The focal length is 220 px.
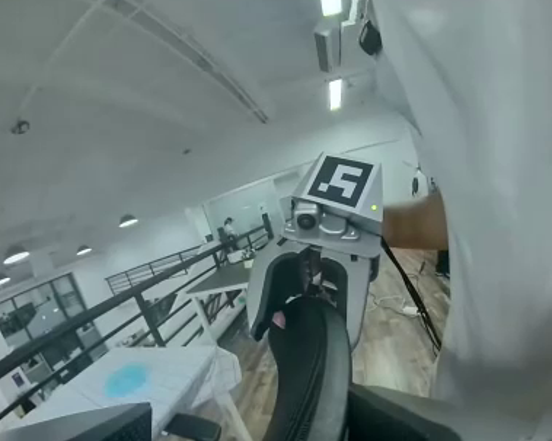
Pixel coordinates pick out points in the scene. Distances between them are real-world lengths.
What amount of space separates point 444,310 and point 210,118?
549.7 centimetres

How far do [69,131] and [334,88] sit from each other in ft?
14.816

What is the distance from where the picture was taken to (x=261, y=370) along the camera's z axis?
175.2 cm

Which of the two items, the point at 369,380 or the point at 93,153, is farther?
the point at 93,153

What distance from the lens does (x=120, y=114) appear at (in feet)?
10.920

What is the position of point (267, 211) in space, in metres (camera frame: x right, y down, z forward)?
(-0.245, -0.258, 6.466)

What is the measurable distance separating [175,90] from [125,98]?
33.72 inches

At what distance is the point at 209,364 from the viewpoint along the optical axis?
789 millimetres

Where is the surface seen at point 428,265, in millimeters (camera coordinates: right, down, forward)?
(2409, 578, 3142)

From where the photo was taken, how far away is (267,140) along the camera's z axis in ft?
19.936

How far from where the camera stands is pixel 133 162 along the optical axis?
4.934 m

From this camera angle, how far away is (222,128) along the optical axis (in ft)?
18.916

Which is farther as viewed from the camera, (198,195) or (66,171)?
(198,195)

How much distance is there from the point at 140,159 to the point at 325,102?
15.732 feet

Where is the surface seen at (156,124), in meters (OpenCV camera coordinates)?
(-2.355, -2.103, 4.209)

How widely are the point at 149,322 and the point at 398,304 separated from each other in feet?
8.982

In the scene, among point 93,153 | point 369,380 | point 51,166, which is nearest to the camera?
point 369,380

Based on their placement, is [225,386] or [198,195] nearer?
[225,386]

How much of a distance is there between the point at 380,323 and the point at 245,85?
437.6 centimetres

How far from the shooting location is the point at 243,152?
6.181 meters

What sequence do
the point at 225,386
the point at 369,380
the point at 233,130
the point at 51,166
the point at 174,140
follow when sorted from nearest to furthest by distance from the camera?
the point at 225,386
the point at 369,380
the point at 51,166
the point at 174,140
the point at 233,130

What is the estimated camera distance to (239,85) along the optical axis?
152.60 inches

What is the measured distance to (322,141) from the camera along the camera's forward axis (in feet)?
19.264
